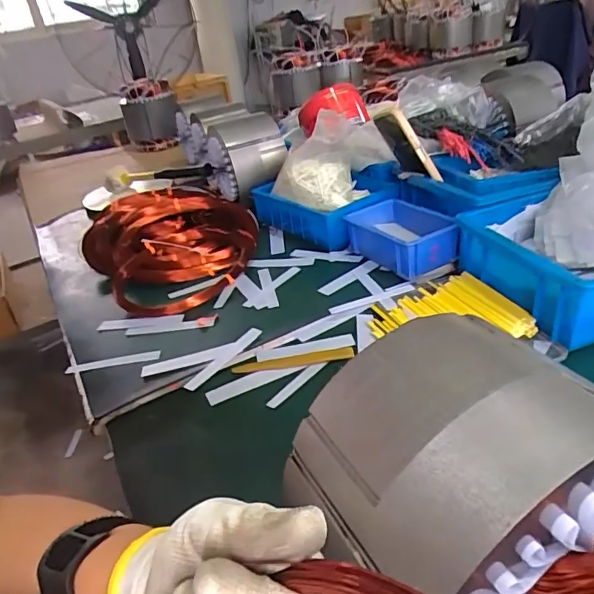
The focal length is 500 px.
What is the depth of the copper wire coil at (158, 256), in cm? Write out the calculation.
Edges: (81, 247), (256, 247)
Actual span ≈ 27.5 cm
Span in the image = 256 − 81 = 175 px
Distance from the camera = focal length × actual span ÷ span in the image = 500 × 27.5 ÷ 175 = 78.6 cm
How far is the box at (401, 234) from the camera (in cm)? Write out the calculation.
Edges: (345, 220), (456, 258)
Actual span ≈ 16.0 cm
Span in the image = √((456 − 345)² + (258 − 220)²) = 117 px
Distance from the camera = focal length × actual span ÷ span in the image = 500 × 16.0 ÷ 117 = 68.4 cm
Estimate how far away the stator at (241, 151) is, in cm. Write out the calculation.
Edges: (245, 116), (245, 196)
Actual span ≈ 14.6 cm
Span in the image = 196 − 116 = 80 px
Distance from the camera = focal length × actual span ÷ span in the image = 500 × 14.6 ÷ 80 = 91.2 cm
